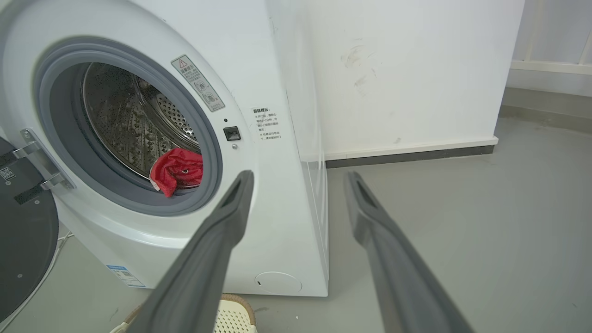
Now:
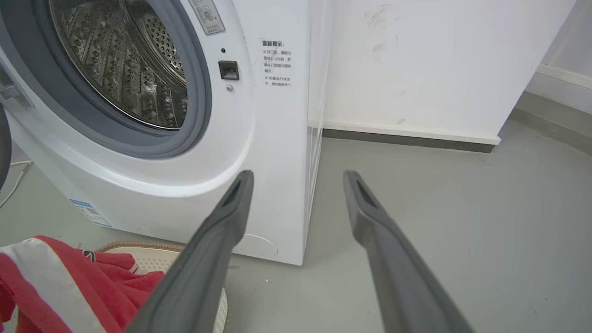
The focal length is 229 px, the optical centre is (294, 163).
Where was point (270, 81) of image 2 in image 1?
[264, 136]
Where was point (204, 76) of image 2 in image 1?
[213, 140]
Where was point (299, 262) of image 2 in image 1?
[325, 294]
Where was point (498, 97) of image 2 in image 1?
[483, 101]
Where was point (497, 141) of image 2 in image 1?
[496, 141]
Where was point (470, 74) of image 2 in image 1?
[449, 87]
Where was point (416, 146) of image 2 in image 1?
[418, 160]
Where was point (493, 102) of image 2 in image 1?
[479, 106]
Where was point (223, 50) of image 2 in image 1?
[225, 120]
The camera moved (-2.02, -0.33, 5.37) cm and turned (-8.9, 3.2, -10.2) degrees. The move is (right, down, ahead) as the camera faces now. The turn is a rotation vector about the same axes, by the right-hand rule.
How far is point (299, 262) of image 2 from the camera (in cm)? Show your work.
Same point in image 1: (325, 294)
Lens distortion: small
Without the rotation = (325, 294) rotated by (8.9, -3.2, 10.2) degrees = (291, 252)
Disparity in y = 252 − 262 = -10 px
Pixels from centre = 252 − 163 = 89 px
Depth = (focal length × move down − pixels from centre × move ahead) ÷ disparity = (229 × (-0.33) − 89 × 5.37) ÷ (-10) = (-75.57 − 477.93) ÷ (-10) = -553.5 ÷ (-10) = 55.4 cm
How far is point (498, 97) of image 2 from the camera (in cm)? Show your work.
Same point in image 1: (483, 101)
Lens distortion: too large to triangulate
Depth by eye ≈ 76.1 cm
